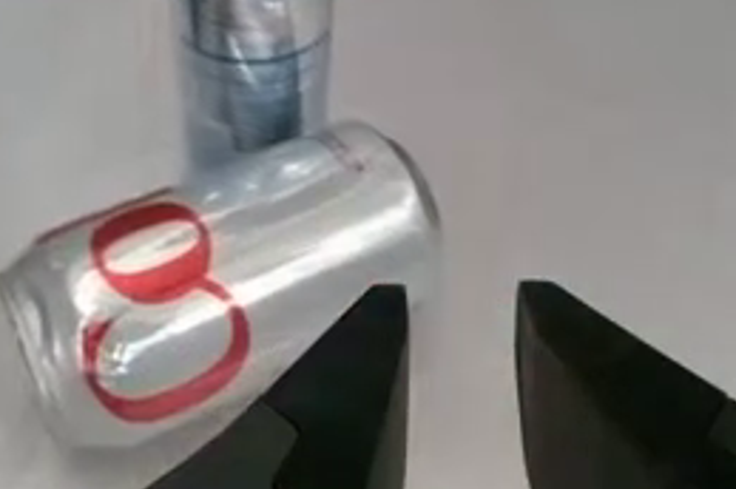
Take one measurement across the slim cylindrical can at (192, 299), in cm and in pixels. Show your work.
Real span ≈ 11.9 cm
Edges: (29, 361), (433, 208)
Apparent span = √((433 − 29)² + (361 − 208)²) = 432 px
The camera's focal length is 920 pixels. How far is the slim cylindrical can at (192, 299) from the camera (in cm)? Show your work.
Depth = focal length × real span / apparent span = 920 × 11.9 / 432 = 25.3 cm
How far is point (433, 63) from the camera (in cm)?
41.4
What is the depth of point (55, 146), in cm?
36.1
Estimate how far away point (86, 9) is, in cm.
42.2
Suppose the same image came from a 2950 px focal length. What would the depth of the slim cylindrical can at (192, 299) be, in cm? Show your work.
Depth = focal length × real span / apparent span = 2950 × 11.9 / 432 = 81.3 cm
